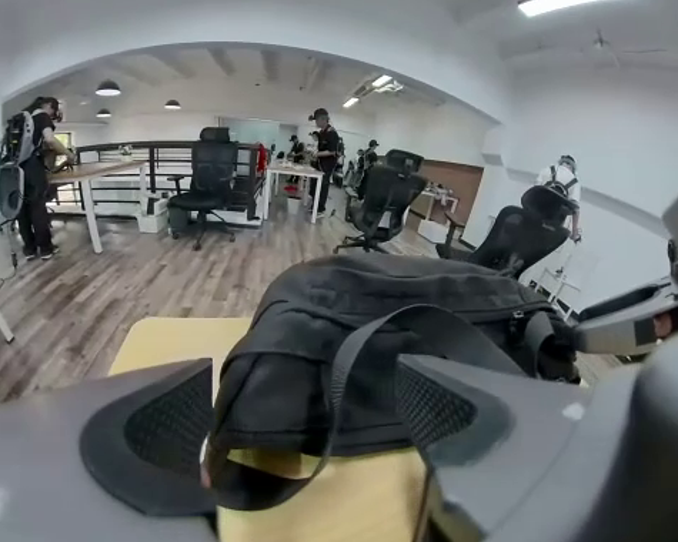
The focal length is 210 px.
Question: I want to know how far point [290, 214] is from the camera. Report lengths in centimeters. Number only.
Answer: 342.1

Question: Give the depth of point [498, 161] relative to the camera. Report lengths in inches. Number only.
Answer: 117.5

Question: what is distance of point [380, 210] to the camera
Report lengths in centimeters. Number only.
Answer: 193.6

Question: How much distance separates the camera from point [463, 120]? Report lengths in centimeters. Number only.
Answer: 373.3

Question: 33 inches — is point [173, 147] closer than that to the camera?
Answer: no

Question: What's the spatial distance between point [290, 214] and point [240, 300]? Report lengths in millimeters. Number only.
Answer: 2359

